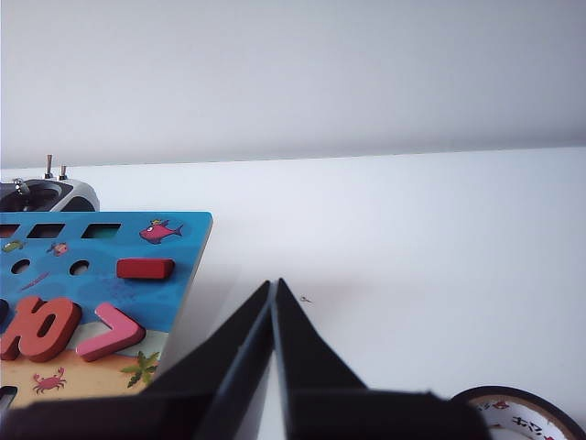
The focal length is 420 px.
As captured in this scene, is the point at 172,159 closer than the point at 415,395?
No

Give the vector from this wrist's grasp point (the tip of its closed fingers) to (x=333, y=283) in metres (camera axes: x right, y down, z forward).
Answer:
(0.034, 0.024, 0.174)

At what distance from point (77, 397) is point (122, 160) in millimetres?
465

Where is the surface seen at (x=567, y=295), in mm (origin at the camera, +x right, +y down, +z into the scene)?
(174, 49, 272)

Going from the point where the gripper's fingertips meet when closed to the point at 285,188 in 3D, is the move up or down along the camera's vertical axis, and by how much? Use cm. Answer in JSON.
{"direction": "up", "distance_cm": 6.0}

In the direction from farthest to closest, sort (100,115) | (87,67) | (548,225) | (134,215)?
(100,115) > (87,67) > (548,225) > (134,215)

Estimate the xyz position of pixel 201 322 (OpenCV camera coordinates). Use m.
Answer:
(-0.068, 0.072, 0.292)

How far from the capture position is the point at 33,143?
2.036ft

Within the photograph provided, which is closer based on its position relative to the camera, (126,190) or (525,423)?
(525,423)

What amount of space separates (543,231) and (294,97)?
1.067 ft

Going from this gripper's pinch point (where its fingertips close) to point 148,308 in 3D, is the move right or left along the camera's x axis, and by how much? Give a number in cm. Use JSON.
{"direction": "left", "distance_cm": 8.0}

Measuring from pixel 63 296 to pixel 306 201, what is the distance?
24.4 centimetres

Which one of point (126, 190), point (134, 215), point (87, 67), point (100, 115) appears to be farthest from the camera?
point (100, 115)

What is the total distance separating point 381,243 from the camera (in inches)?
13.81

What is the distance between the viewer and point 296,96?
1.740 ft

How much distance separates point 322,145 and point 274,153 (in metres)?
0.069

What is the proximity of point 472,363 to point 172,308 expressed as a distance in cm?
17.4

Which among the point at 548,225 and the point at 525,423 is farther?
the point at 548,225

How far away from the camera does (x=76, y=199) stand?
1.236ft

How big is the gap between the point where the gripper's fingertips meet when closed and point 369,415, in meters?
0.081

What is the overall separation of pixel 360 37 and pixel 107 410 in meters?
0.495

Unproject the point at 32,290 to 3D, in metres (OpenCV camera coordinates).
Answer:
(-0.169, 0.045, 0.266)

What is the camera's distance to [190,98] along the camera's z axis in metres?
0.550

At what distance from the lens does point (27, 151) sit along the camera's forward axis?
630 mm

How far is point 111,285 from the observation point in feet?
0.855

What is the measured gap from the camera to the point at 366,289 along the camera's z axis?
301 mm

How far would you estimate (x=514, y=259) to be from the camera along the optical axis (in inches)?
12.24
